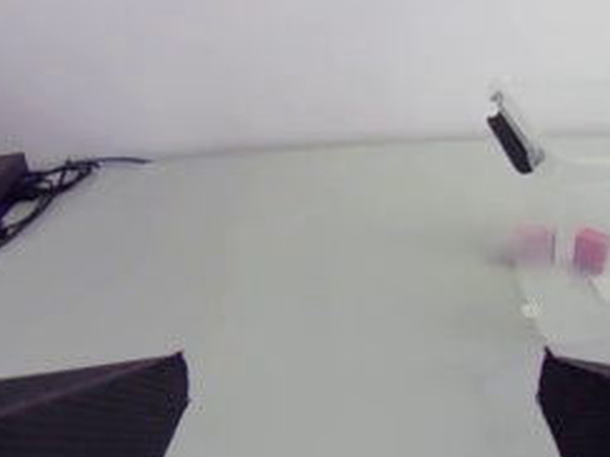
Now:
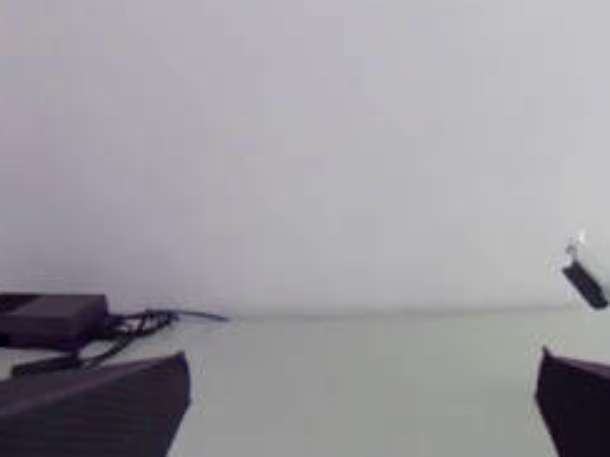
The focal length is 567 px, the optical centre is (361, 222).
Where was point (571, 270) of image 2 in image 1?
[496, 121]
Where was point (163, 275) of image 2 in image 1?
[79, 121]
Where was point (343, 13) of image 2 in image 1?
out of view
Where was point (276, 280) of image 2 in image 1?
[193, 117]
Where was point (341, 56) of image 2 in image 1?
out of view
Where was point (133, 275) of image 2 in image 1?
[49, 124]
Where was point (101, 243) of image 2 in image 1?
[12, 99]
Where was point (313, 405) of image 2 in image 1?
[236, 255]
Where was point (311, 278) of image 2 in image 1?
[228, 112]
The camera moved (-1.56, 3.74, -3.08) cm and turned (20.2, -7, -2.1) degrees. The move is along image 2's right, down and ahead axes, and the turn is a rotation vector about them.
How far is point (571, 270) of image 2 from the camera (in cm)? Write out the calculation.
In image 1: (496, 121)
Lens distortion: too large to triangulate
Estimated depth ≈ 44.5 cm
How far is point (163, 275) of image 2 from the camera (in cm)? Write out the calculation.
In image 1: (79, 121)
Lens distortion: too large to triangulate
Estimated depth ≈ 87.3 cm
